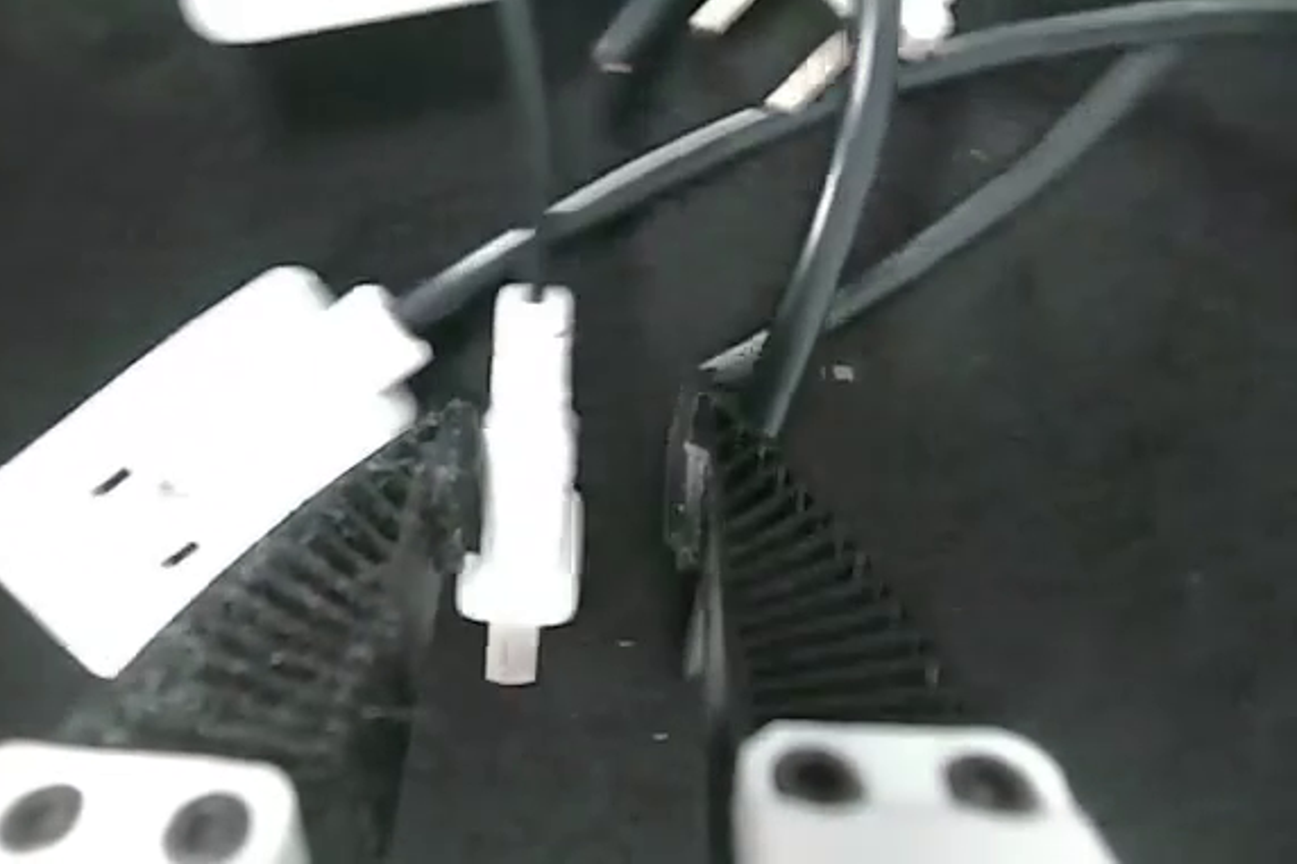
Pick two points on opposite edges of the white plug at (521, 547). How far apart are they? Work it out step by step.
Physical size ≈ 4.5 cm
Edge pixels: (512, 684), (538, 302)
Size in the image = √((538 - 512)² + (684 - 302)²) = 383 px
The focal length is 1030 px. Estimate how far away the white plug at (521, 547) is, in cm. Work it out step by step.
Distance from the camera = focal length × physical size / size in the image = 1030 × 4.5 / 383 = 12.1 cm
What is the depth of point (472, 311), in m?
0.130
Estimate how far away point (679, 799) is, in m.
0.150
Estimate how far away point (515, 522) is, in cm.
12.1
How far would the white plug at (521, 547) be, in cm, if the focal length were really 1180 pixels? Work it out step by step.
Distance from the camera = focal length × physical size / size in the image = 1180 × 4.5 / 383 = 13.9 cm
